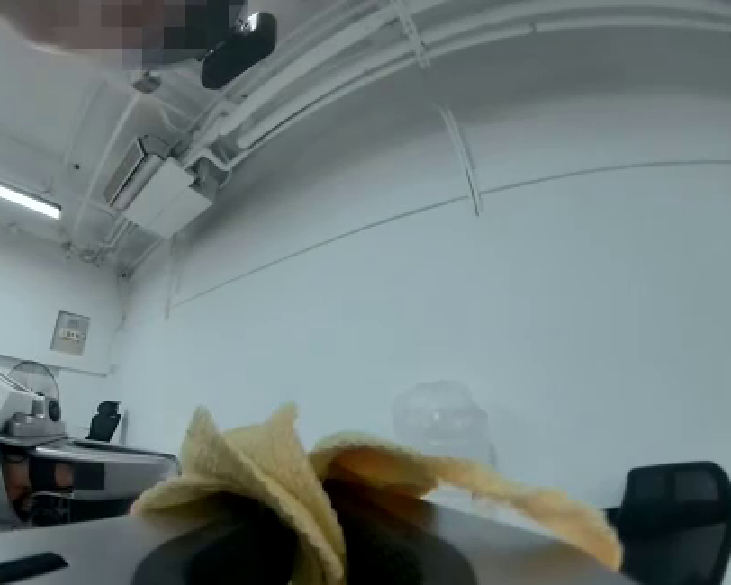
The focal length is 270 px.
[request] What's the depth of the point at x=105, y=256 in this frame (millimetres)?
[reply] Roughly 2627 mm from the viewpoint.
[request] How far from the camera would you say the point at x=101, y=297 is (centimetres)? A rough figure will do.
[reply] About 267 cm from the camera.
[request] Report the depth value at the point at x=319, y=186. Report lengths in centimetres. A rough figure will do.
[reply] The camera is 157 cm from the point at x=319, y=186.
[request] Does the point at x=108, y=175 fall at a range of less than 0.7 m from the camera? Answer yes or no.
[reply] No
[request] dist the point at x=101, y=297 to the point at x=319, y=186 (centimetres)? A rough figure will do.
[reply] The distance is about 343 cm.
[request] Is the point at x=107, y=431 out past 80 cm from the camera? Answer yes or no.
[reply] Yes
